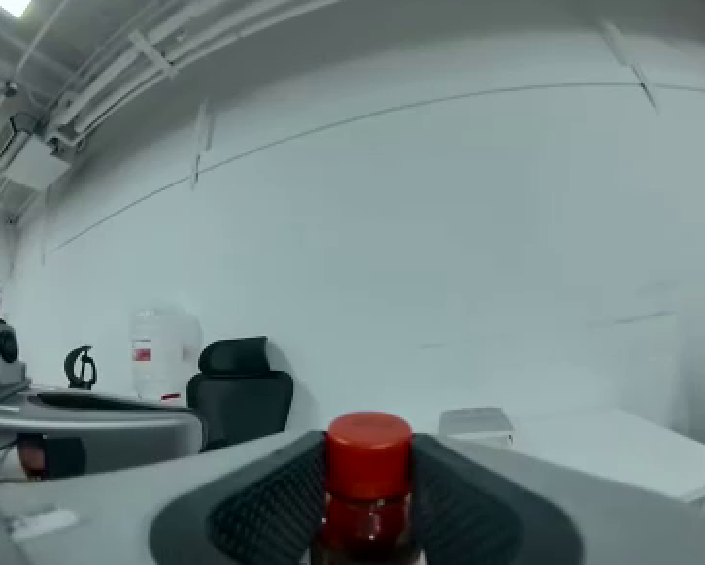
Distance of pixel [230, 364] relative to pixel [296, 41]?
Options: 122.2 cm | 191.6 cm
191.6 cm
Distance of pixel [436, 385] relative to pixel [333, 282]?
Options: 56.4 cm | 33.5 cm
56.4 cm
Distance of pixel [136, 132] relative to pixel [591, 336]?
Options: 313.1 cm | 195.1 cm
313.1 cm
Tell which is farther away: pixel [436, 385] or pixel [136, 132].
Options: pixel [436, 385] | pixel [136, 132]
pixel [136, 132]
